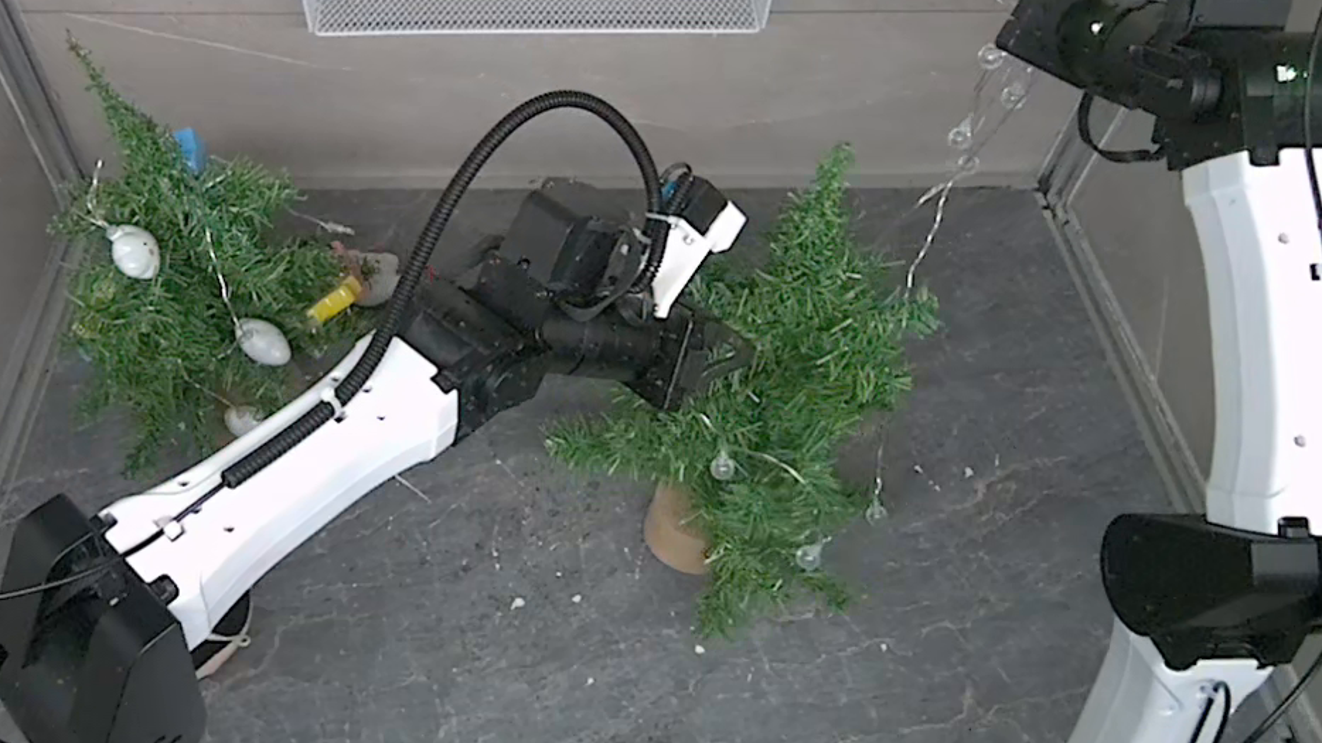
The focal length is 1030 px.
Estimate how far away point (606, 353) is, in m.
0.652
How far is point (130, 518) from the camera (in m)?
0.467
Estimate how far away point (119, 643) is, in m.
0.424
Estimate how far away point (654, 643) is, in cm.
88.7
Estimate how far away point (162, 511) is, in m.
0.470
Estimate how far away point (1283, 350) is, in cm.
47.6
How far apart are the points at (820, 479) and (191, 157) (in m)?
0.527
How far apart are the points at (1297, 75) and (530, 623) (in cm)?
67.6
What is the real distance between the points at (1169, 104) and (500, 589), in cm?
64.4
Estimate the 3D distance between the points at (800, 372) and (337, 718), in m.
0.471
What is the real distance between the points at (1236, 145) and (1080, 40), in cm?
16.4
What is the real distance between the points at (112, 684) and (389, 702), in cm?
46.7
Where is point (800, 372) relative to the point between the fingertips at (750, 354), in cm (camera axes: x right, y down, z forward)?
3.8, 1.4, 0.9
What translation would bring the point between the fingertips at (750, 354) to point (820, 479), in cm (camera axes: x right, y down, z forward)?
3.8, 8.1, -4.1
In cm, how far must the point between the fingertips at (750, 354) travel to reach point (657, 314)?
10.4
